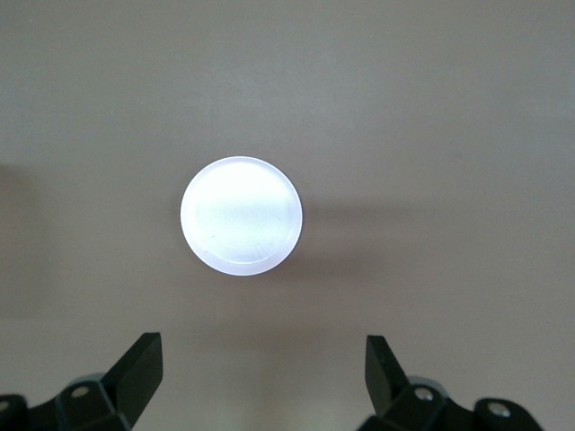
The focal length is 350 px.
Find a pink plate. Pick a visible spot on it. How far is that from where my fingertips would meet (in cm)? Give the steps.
Where the fingertips would meet: pixel (266, 343), depth ≈ 16.4 cm
Pink plate: pixel (241, 216), depth ≈ 54.5 cm
Forward = object depth - fingertip depth = 54.5 - 16.4 = 38.1 cm
Right of the fingertips ≈ -6.5 cm
Down from the fingertips ≈ -6.0 cm
Total distance = sqrt(forward^2 + right^2 + down^2) = sqrt(38.1^2 + (-6.5)^2 + (-6.0)^2) = 39.1 cm
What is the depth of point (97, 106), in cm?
51.4
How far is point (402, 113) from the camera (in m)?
0.518
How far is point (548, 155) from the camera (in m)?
0.530
